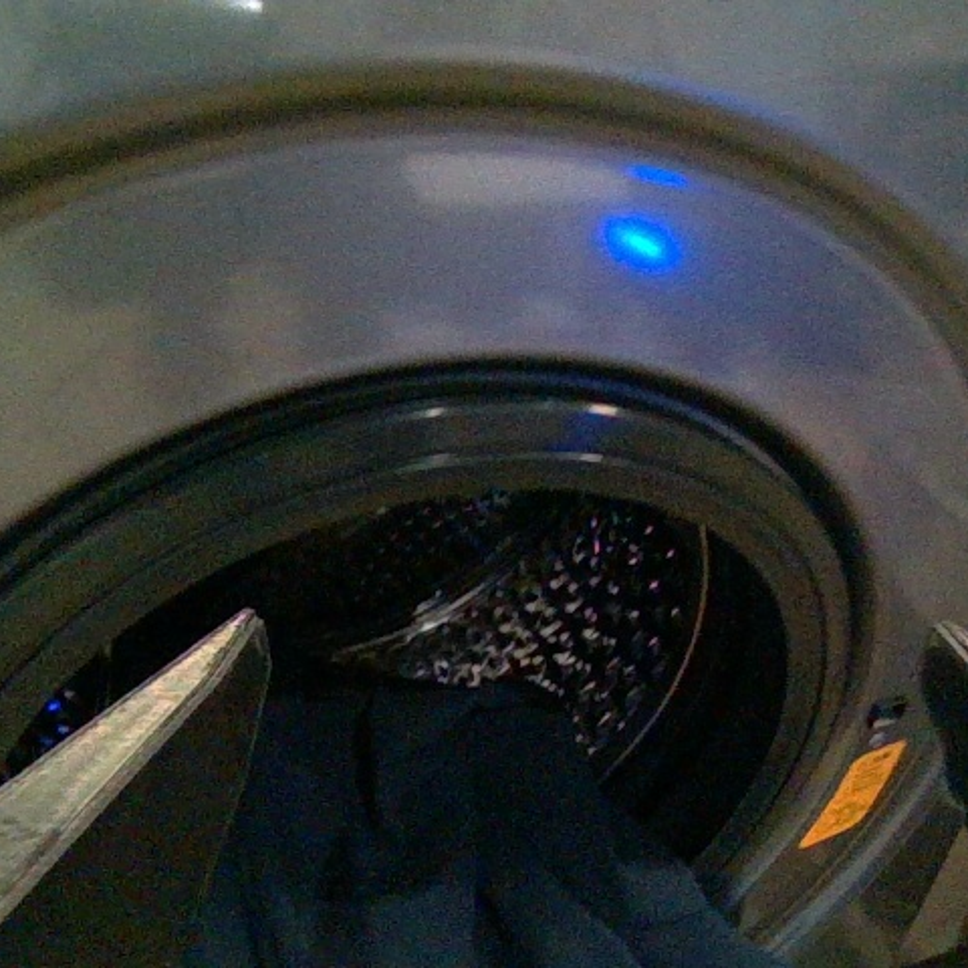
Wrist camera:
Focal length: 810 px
Measured from the fingertips, the washing machine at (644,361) is 11.3cm away.
